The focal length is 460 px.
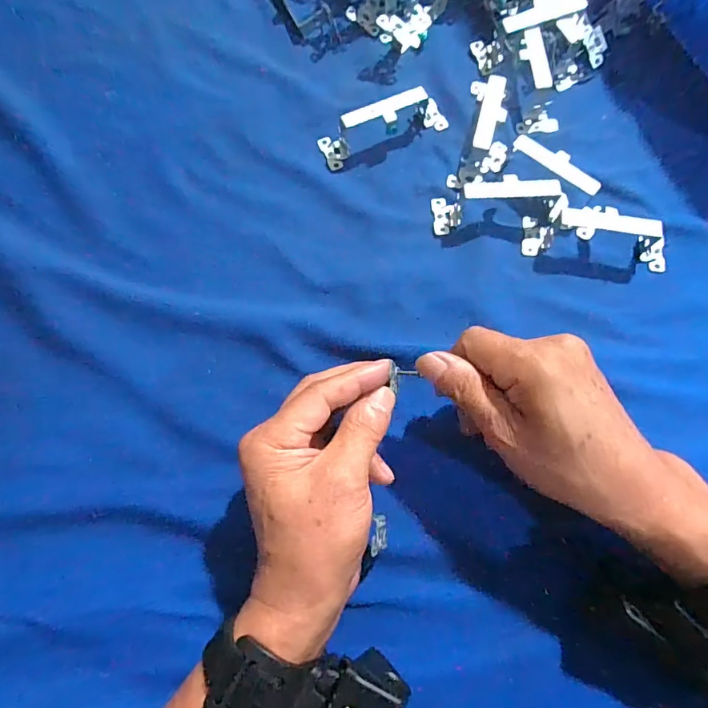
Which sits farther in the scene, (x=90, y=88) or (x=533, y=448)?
(x=90, y=88)

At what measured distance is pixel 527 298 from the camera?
0.339m

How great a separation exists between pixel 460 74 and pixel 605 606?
0.412m

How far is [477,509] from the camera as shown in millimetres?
287

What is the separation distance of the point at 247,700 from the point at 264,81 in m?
0.443

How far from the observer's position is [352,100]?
0.392 metres

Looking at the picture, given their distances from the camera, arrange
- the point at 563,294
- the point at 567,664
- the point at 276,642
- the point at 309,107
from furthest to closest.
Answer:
the point at 309,107 → the point at 563,294 → the point at 567,664 → the point at 276,642

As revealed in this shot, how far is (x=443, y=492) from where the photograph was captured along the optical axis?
293 mm

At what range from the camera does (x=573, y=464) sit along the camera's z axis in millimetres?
222

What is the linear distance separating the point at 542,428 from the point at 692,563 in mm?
94

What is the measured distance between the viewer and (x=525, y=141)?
34.2 cm

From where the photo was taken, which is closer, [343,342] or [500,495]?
[500,495]

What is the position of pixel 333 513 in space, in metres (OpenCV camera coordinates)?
(-0.010, 0.076, 0.219)

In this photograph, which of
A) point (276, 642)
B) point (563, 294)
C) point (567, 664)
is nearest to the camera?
point (276, 642)

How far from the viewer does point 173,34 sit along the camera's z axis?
16.55 inches

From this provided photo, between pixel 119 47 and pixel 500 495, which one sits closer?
pixel 500 495

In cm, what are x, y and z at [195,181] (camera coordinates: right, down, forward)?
(-12.8, -13.9, 37.0)

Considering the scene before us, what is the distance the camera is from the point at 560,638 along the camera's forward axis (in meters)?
0.266

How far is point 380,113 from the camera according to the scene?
35.3 cm

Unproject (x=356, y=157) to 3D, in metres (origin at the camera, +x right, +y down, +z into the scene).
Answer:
(0.002, -0.160, 0.373)

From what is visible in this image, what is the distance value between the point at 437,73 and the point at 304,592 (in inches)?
16.16

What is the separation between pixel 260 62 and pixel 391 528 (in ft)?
1.319

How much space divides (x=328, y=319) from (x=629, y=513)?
21.1 cm
